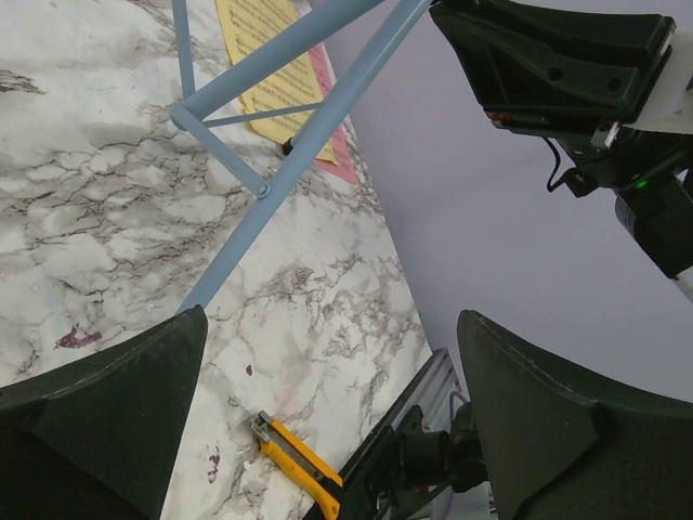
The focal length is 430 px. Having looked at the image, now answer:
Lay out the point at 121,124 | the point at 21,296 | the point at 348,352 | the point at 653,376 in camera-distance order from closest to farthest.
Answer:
the point at 21,296 → the point at 121,124 → the point at 348,352 → the point at 653,376

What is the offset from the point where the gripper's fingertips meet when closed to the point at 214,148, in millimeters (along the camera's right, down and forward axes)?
(-83, -96, 131)

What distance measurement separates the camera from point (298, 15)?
28.17 inches

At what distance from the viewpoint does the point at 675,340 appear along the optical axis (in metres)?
0.659

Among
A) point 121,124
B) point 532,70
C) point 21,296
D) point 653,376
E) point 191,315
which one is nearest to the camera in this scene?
point 191,315

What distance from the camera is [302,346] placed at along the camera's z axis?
0.450 metres

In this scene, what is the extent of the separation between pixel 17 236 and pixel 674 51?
39.7 cm

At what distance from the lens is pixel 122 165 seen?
1.057 ft

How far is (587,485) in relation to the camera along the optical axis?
70 mm

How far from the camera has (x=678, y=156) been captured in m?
0.315

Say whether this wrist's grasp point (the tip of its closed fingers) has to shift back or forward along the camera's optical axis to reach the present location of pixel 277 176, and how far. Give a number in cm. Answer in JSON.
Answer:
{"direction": "forward", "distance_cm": 10.0}

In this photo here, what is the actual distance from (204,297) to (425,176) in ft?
1.941

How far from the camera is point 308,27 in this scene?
0.266 meters

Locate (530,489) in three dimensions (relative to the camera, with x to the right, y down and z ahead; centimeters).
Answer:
(3.9, 4.8, 9.1)

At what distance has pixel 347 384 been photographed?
19.75 inches

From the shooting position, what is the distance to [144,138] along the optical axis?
1.146 feet

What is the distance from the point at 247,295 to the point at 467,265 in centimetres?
48.6

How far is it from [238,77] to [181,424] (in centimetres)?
23.4

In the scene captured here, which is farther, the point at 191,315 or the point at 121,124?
the point at 121,124

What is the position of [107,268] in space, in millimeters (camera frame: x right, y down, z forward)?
(-165, 2, 287)

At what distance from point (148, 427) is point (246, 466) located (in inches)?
10.31

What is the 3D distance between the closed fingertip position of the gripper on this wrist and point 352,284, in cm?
44.0

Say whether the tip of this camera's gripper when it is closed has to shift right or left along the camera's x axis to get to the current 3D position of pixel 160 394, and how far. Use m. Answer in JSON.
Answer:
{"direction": "left", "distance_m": 0.044}

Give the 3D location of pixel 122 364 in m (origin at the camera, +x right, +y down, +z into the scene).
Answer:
(-0.051, 0.022, 0.095)

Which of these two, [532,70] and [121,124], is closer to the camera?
[532,70]

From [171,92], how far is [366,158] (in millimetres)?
469

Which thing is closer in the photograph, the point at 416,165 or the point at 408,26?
the point at 408,26
